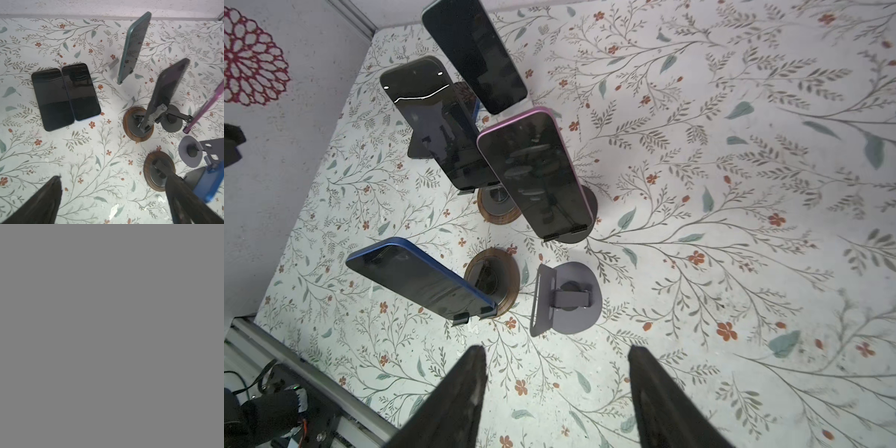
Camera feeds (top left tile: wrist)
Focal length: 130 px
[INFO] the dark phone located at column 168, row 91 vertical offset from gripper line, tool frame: Up 0.7in
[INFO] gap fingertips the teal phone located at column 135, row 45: 9.8in
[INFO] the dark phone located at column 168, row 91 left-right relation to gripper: Right
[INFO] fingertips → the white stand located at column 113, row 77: 12.1in
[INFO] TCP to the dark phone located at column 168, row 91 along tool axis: 5.9in
